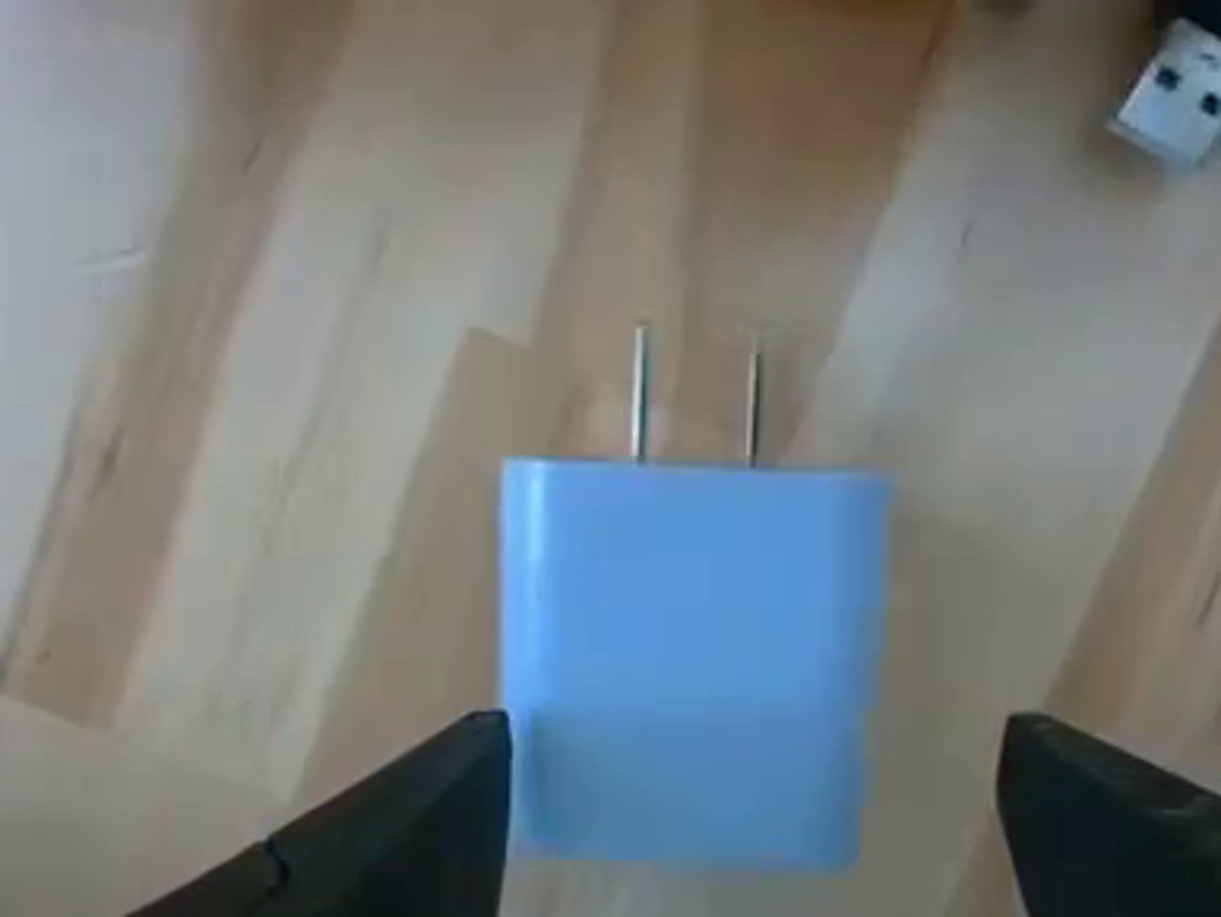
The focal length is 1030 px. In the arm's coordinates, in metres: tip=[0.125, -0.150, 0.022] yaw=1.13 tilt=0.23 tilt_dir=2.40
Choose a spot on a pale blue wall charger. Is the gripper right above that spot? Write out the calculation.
Pale blue wall charger: pixel (691, 570)
Where the gripper would land: (761, 757)
Gap right in the image ~ -0.007 m
Gap up in the image ~ 0.020 m
Image right, in the arm's axes = (cos(yaw), sin(yaw)) = (cos(1.13), sin(1.13)) = (0.427, 0.904)
Image up, in the arm's axes = (-sin(yaw), cos(yaw)) = (-0.904, 0.427)
Move = gap right * image right + gap up * image up = -0.007 * (0.427, 0.904) + 0.020 * (-0.904, 0.427) = (-0.021, 0.002) m
Target = tip + move = (0.125, -0.150) + (-0.021, 0.002) = (0.104, -0.148) m
Length of the move = sqrt((-0.021)**2 + 0.002**2) = 0.021 m
Lined up (within 0.02 m)? 0.021 >= 0.02, so no
